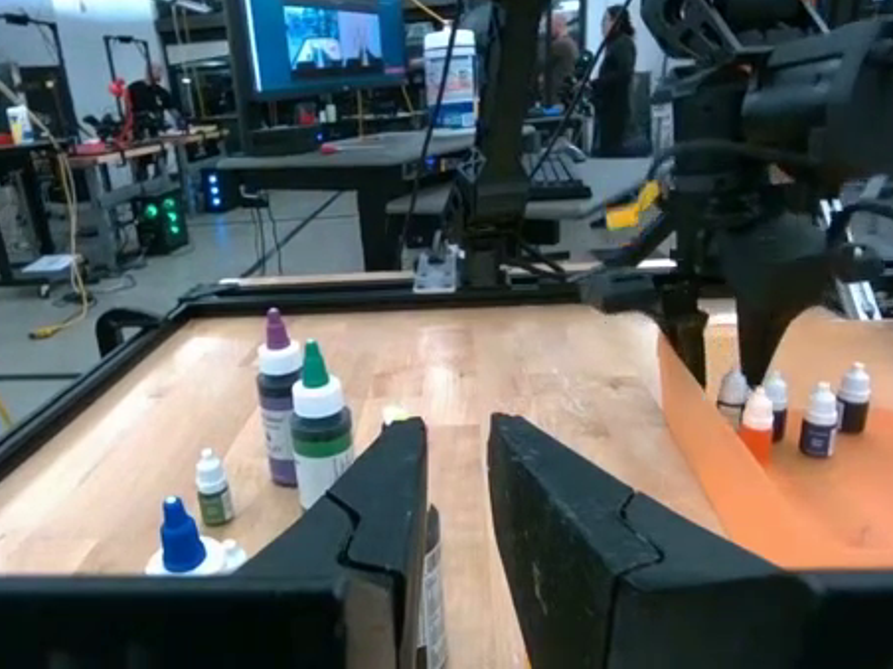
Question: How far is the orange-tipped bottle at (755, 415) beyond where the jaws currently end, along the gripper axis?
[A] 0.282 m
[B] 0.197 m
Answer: [A]

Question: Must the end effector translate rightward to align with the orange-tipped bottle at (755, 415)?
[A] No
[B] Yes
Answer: [B]

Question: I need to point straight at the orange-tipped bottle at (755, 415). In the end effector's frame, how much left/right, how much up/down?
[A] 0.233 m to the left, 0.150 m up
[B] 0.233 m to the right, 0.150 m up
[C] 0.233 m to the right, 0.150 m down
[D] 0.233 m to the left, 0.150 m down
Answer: [C]

